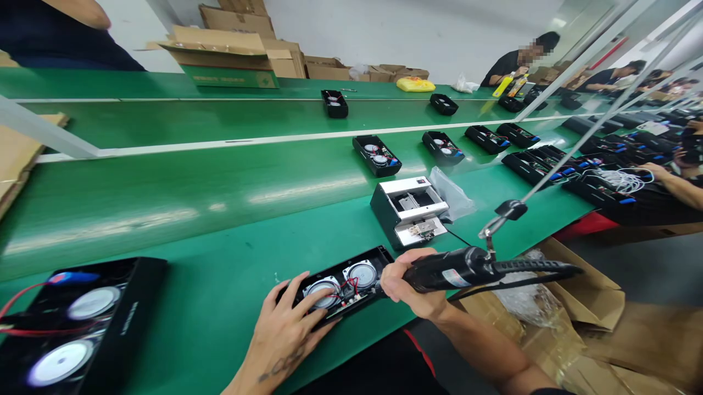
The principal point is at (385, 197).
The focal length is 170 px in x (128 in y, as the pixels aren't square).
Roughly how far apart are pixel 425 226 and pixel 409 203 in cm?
7.5

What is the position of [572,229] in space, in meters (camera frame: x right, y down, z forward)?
(1.321, 0.301, 1.221)

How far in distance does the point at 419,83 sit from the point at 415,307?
1584 mm

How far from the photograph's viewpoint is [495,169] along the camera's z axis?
745mm

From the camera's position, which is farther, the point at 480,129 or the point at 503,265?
the point at 480,129

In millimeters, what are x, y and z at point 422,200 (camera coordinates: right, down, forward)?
(97, 11, 461)

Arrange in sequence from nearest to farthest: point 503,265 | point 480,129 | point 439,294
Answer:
point 503,265
point 439,294
point 480,129

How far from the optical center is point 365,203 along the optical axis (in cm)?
51.2

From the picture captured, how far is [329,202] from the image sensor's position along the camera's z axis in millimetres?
508

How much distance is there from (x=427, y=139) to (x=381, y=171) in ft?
1.118

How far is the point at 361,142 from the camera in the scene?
0.637m

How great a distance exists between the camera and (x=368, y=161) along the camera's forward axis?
58.4 cm

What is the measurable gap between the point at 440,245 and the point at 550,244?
3.446 ft

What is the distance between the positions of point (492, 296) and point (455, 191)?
865mm

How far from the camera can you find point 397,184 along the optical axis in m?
0.390

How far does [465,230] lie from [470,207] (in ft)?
0.649

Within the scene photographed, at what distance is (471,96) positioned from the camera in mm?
1471

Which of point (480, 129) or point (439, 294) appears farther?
point (480, 129)

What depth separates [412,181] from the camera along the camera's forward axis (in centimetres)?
40.3

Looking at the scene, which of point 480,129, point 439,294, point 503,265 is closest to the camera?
point 503,265

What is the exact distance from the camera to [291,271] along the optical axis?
1.212ft

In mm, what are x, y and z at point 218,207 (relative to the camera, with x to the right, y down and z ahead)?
(-463, 39, 474)
